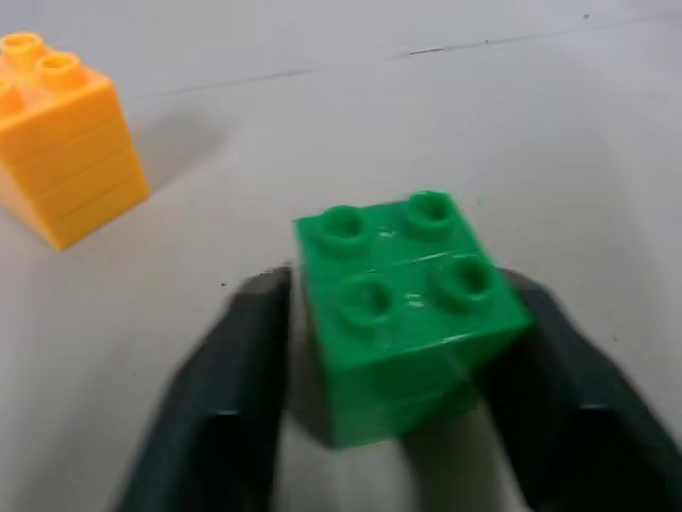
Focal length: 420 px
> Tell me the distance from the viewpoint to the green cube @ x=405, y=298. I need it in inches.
2.7 in
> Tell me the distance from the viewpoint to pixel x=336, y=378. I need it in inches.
2.6 in
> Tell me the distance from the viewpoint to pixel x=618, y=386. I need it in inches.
2.5 in
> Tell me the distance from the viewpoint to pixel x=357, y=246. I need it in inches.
3.0 in
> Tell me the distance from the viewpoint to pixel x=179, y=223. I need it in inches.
5.0 in
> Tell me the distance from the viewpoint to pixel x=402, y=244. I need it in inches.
3.1 in
